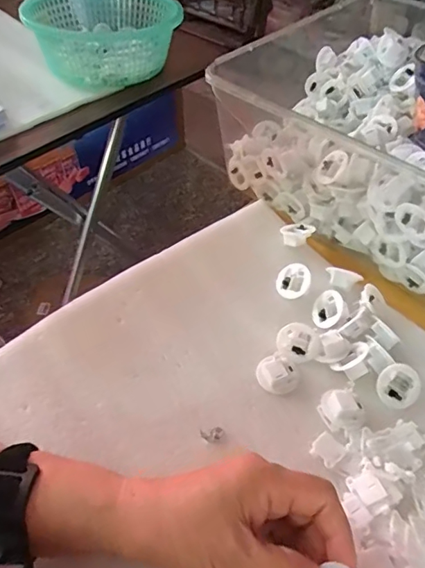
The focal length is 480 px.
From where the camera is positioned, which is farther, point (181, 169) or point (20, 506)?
point (181, 169)

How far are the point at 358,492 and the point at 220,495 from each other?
0.367 feet

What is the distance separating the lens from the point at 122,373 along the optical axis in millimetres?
378

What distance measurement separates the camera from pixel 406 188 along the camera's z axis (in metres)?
0.39

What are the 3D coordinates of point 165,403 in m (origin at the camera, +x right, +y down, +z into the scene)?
(-0.036, 0.091, 0.370)

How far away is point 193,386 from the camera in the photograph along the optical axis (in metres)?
0.38

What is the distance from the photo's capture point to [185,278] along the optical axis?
0.43 m

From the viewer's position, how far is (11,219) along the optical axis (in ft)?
4.78

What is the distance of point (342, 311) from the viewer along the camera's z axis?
0.40 metres

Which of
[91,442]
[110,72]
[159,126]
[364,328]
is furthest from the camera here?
[159,126]

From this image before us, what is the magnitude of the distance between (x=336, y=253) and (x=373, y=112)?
14.9cm

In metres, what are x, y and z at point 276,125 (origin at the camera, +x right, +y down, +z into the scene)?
(0.074, -0.183, 0.550)

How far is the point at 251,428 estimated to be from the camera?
0.36 m

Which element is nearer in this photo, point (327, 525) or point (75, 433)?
point (327, 525)

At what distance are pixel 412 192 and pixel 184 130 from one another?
160.2 centimetres

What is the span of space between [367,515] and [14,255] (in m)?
1.37

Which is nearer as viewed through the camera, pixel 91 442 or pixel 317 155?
pixel 91 442

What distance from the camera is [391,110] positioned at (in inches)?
18.96

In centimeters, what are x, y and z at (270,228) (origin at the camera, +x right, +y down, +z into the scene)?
(5.9, -5.7, 48.7)

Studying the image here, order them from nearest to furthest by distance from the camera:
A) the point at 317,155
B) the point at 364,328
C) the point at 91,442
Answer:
the point at 91,442 < the point at 364,328 < the point at 317,155

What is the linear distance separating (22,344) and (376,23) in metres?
0.56

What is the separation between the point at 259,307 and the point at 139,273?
0.369ft

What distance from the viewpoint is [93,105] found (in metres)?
0.71
